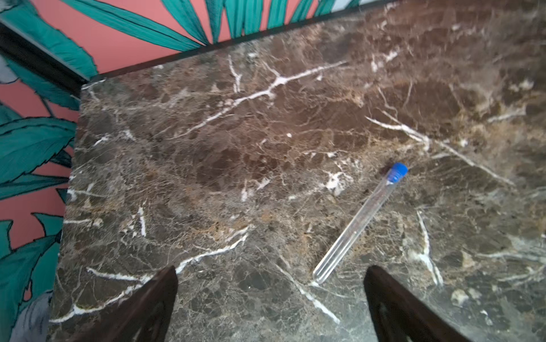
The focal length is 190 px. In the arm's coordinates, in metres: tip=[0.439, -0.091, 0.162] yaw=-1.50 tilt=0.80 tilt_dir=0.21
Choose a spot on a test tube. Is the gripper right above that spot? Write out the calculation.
Test tube: pixel (384, 190)
Where the gripper would land: (285, 250)
Offset right in the image ≈ 0.121 m
Offset up in the image ≈ 0.065 m
Image right, in the arm's axes = (cos(yaw), sin(yaw)) = (cos(-1.50), sin(-1.50)) = (0.071, -0.997)
Image up, in the arm's axes = (-sin(yaw), cos(yaw)) = (0.997, 0.071)
Move = offset right × image right + offset up × image up = 0.121 × (0.071, -0.997) + 0.065 × (0.997, 0.071) = (0.073, -0.116) m
Target = tip + move = (0.439, -0.091) + (0.073, -0.116) = (0.512, -0.207) m
Distance to move = √(0.073² + (-0.116)²) = 0.137 m
Lined up (within 0.02 m)? 0.137 ≥ 0.02, so no
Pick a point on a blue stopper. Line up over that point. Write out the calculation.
Blue stopper: pixel (399, 170)
Where the gripper would land: (285, 250)
Offset right in the image ≈ 0.134 m
Offset up in the image ≈ 0.083 m
Image right, in the arm's axes = (cos(yaw), sin(yaw)) = (cos(-1.50), sin(-1.50)) = (0.071, -0.997)
Image up, in the arm's axes = (-sin(yaw), cos(yaw)) = (0.997, 0.071)
Move = offset right × image right + offset up × image up = 0.134 × (0.071, -0.997) + 0.083 × (0.997, 0.071) = (0.092, -0.128) m
Target = tip + move = (0.439, -0.091) + (0.092, -0.128) = (0.531, -0.219) m
Distance to move = √(0.092² + (-0.128)²) = 0.158 m
Lined up already (within 0.02 m)? 0.158 ≥ 0.02, so no
